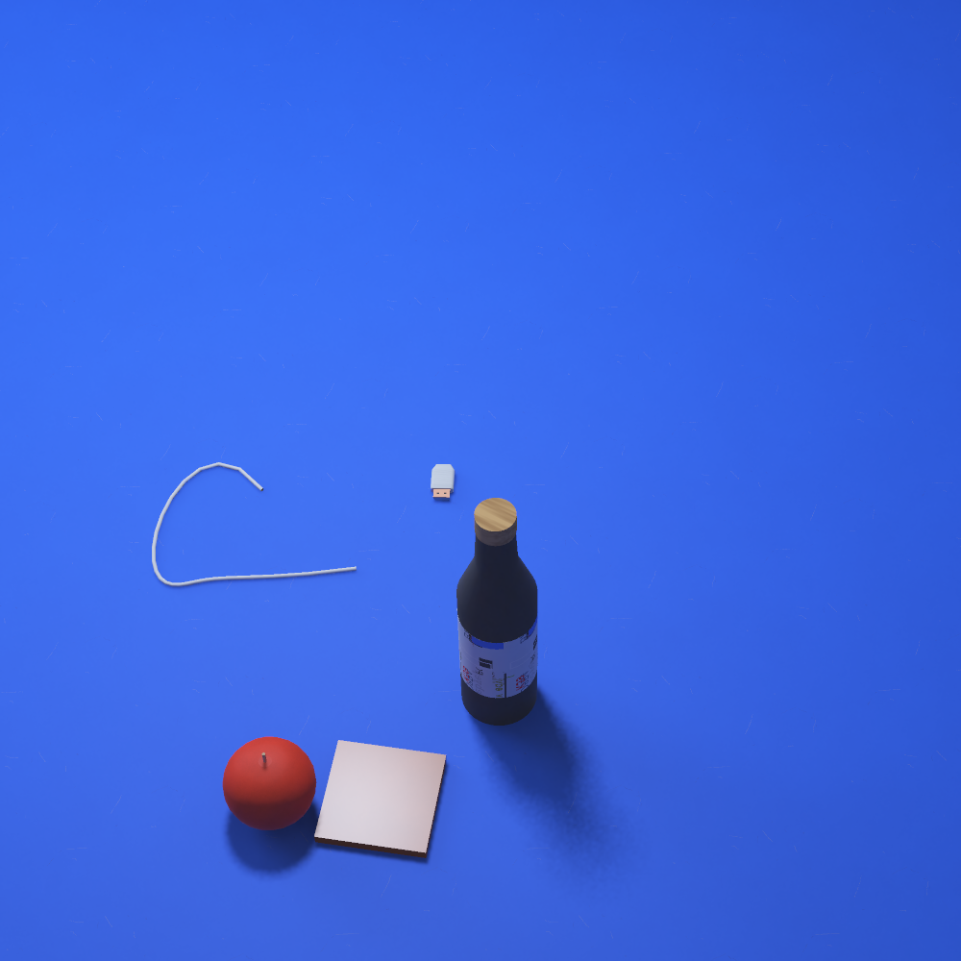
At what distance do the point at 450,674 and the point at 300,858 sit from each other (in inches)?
7.74

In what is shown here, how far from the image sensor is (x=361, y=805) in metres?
1.510

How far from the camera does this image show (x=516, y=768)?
5.046ft

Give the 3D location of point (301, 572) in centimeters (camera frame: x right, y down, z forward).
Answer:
(-14.9, 7.6, 165.9)

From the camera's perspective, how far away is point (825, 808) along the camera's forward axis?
151.1cm

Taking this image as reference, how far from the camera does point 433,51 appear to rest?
207.5cm

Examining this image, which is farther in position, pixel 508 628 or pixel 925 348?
pixel 925 348

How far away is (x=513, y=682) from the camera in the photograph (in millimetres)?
1519

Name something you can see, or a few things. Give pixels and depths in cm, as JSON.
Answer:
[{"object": "tile", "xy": [381, 799], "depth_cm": 151.4}, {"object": "bottle", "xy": [497, 621], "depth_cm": 145.3}]

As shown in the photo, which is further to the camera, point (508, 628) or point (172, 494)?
point (172, 494)

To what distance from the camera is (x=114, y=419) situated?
5.799ft

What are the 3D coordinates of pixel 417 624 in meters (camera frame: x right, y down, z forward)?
(-0.051, 0.117, 1.624)

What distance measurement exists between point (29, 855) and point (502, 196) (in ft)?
2.605

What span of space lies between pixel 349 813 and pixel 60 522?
0.386 meters

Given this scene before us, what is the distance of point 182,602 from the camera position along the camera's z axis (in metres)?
1.642

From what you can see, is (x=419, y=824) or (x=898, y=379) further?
(x=898, y=379)

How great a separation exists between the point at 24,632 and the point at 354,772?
0.307m

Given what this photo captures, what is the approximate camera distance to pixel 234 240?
190.5 centimetres
